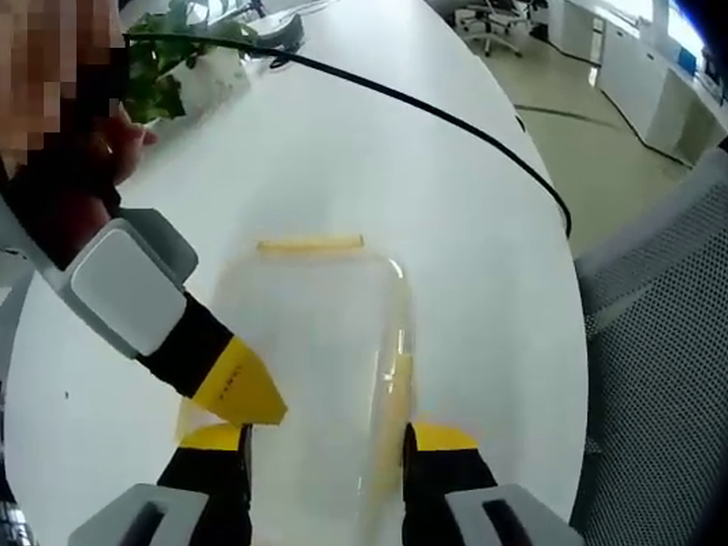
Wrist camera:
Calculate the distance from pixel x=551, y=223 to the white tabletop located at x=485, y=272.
87 millimetres

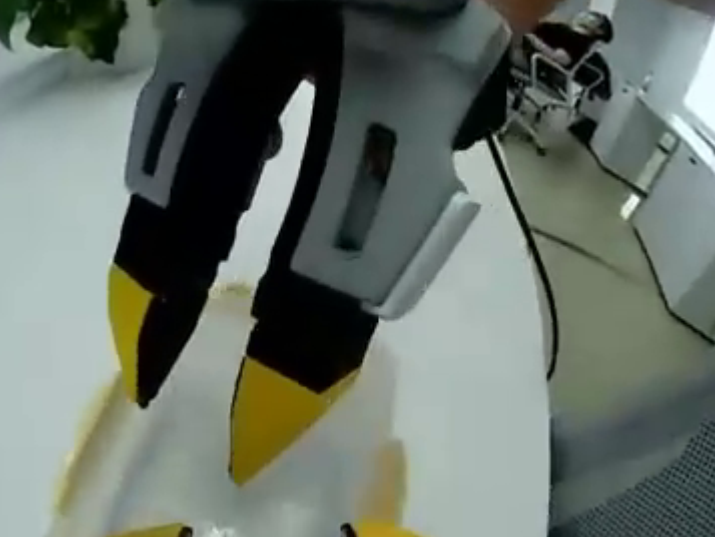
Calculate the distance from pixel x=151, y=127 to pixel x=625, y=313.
2184 millimetres

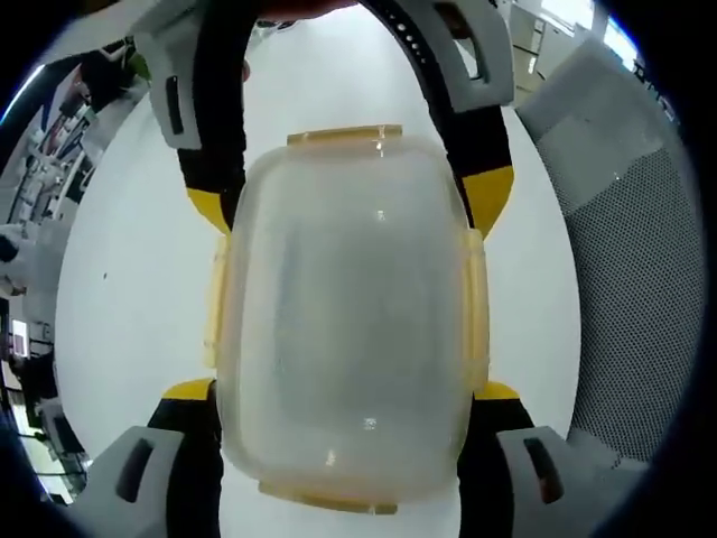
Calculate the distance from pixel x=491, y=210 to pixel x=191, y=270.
243 millimetres

